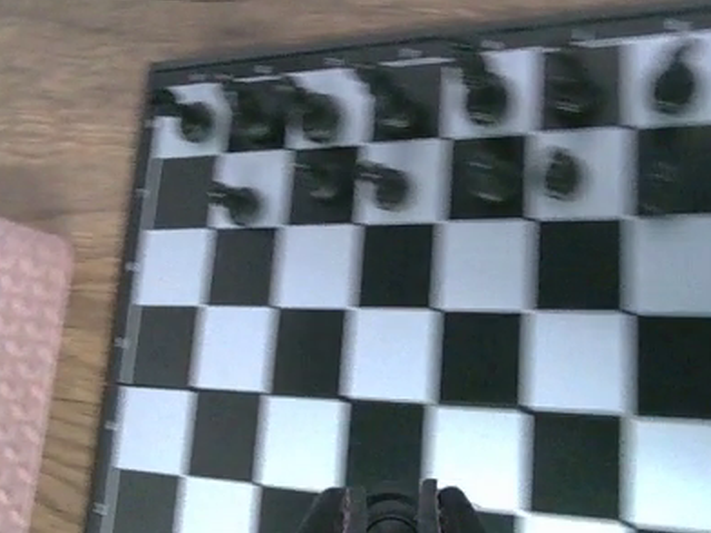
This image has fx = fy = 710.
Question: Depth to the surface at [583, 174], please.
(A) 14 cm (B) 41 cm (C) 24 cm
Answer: (C)

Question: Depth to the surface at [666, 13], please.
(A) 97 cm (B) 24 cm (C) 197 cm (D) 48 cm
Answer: (B)

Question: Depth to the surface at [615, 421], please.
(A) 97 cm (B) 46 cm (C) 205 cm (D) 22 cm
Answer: (D)

